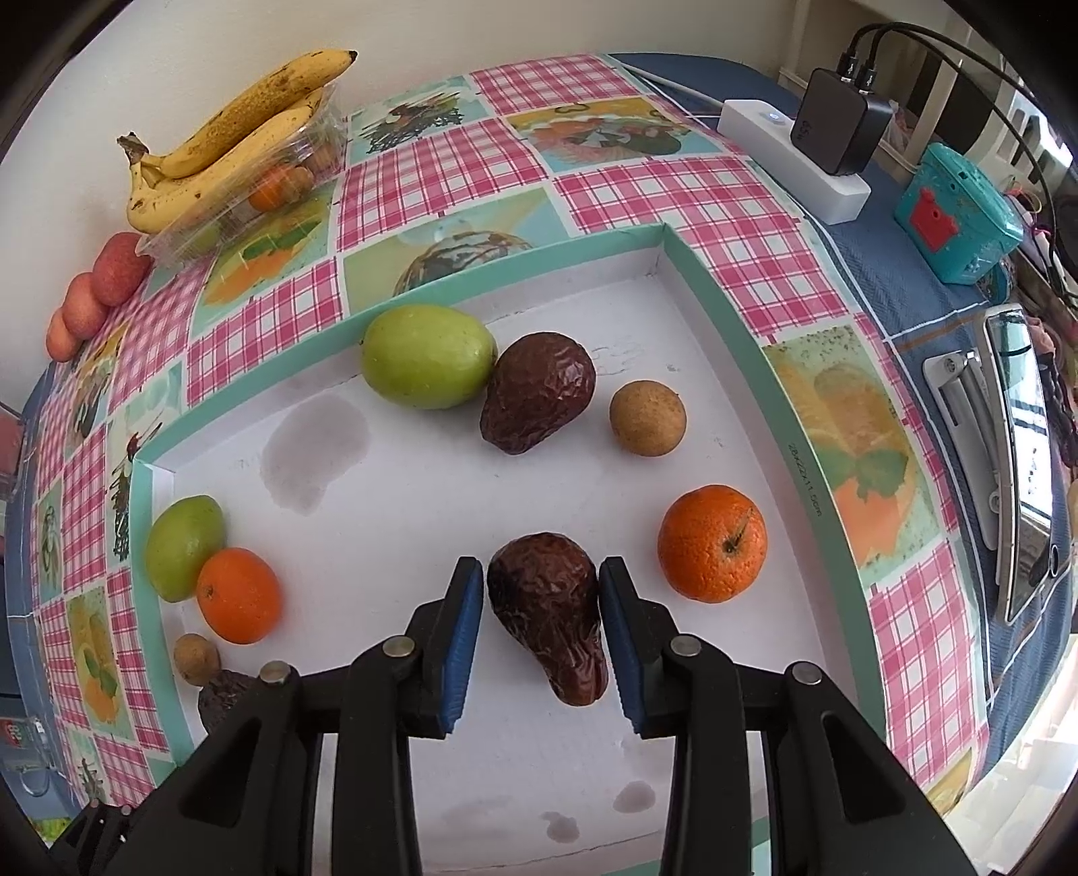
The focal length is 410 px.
- Which one, the orange seen at (713, 534) or the wrinkled dark avocado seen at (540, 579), is not the leftmost of the two?
= the orange
- If this photo were rotated 90 degrees clockwise, would the orange seen at (713, 534) end up nearer the top or bottom?
= bottom
- Cropping slivers off the image's upper edge, which object is lost sooner, the wrinkled dark avocado or the small brown fruit seen at (645, 409)?
= the small brown fruit
